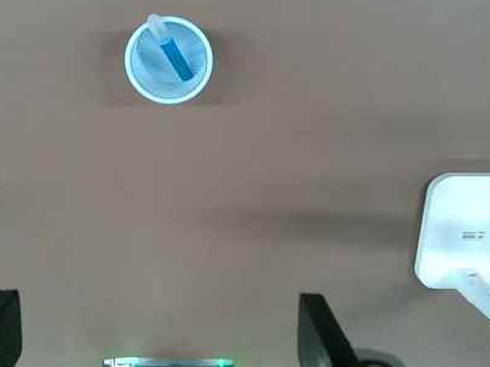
1. In the wrist cam view, is the blue marker near (174, 54) up or down from where the gripper points, and by how much? No need to be exact. Write 'null' for anything that's not in the picture.
0.10 metres up
